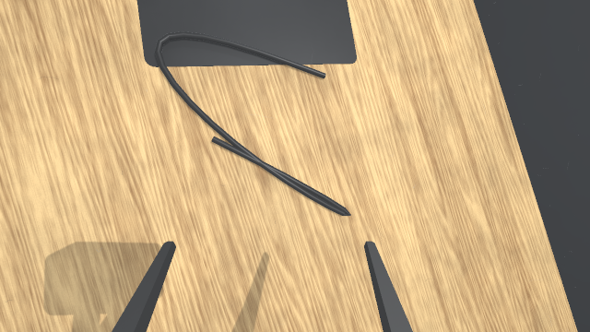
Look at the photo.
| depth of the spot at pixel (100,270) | 205 mm |
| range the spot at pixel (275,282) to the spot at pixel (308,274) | 35 mm |
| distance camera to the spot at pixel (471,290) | 306 mm |
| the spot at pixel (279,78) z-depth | 264 mm |
